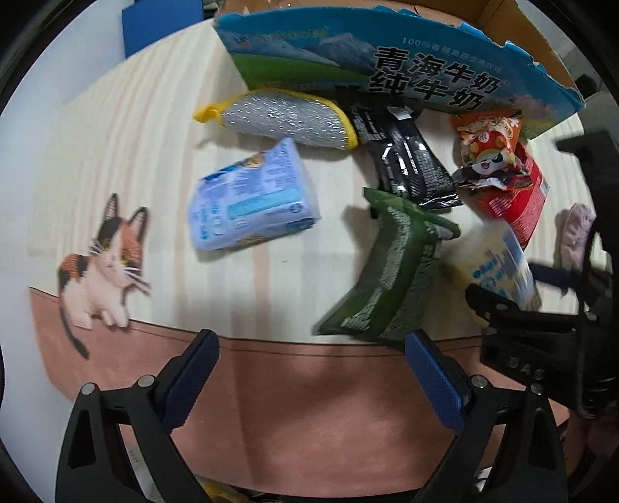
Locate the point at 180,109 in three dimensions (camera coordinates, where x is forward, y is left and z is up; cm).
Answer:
(17.7, 13.3, 15.5)

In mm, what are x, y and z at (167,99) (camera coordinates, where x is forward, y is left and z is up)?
(179, 157, 178)

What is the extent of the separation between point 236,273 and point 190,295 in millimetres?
47

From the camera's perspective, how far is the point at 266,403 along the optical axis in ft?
0.568

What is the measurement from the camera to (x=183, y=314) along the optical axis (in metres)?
0.177

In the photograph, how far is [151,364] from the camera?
0.596 feet

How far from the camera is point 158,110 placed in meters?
0.179

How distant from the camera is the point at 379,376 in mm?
166

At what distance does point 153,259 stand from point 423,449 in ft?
1.043

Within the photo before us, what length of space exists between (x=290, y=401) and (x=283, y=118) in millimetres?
216

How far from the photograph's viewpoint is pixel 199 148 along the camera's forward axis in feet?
0.574

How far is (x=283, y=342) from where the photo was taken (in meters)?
0.173

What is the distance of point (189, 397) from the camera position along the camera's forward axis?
0.063 metres

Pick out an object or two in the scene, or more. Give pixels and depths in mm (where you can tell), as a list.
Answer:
- cardboard box (407, 70): 106 mm
- black pack (407, 159)
- green pack (390, 271)
- light blue pack (247, 197)

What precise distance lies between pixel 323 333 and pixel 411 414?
0.375 feet
